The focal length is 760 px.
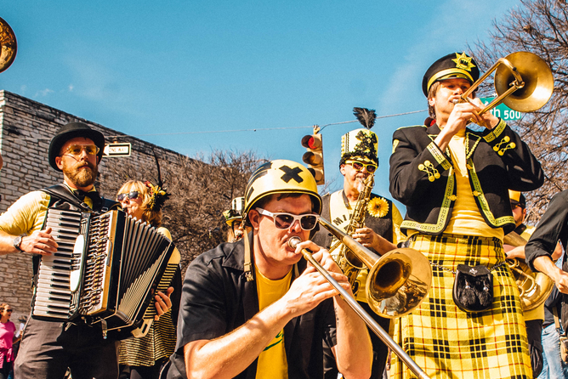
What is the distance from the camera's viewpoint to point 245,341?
249 centimetres

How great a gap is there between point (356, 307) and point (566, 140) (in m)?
20.2

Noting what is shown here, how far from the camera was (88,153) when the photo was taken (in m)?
4.22

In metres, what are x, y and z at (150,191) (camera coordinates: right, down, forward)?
(-0.93, 0.02, 5.52)

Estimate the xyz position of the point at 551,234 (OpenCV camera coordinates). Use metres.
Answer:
(1.50, 0.25, 4.11)

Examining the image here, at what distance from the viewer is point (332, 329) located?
3185mm

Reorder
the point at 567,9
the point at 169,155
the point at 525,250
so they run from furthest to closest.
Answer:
the point at 169,155, the point at 567,9, the point at 525,250

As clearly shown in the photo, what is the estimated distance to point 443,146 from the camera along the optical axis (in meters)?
3.44

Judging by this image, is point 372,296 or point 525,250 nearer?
point 372,296

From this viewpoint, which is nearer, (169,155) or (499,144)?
(499,144)

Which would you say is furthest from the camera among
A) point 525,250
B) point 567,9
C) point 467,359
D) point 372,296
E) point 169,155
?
point 169,155

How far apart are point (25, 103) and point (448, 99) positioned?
98.9 ft

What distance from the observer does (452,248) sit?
11.2ft

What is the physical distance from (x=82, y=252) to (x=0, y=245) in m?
0.51

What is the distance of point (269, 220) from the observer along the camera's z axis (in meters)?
2.79

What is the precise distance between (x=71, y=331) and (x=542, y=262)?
95.4 inches

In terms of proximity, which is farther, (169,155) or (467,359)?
(169,155)

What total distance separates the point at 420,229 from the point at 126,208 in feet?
8.35

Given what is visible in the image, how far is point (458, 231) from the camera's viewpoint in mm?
3412

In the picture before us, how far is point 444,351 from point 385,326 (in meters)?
0.49

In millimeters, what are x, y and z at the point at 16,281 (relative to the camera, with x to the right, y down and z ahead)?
(-10173, 3594, 30100)

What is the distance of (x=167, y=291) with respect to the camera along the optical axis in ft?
14.2

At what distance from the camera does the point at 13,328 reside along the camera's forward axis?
49.6 ft
